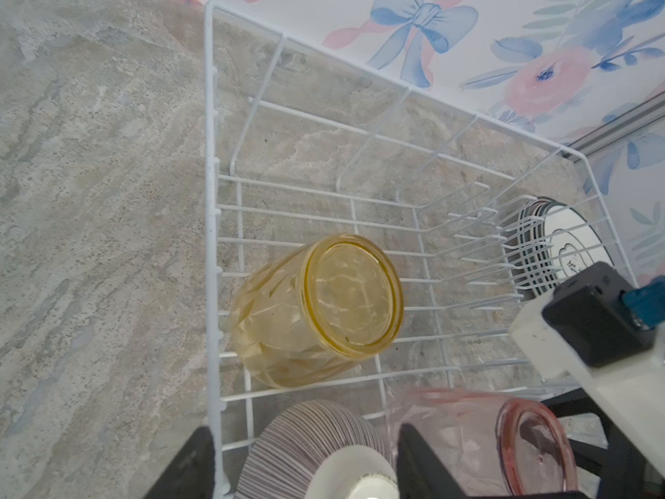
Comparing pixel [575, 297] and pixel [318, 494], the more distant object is pixel [318, 494].
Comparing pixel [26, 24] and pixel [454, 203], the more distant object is pixel [454, 203].
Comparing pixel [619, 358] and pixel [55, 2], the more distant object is pixel [55, 2].
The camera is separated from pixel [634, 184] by 0.700 metres.
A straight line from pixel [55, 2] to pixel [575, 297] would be 0.396 metres long.
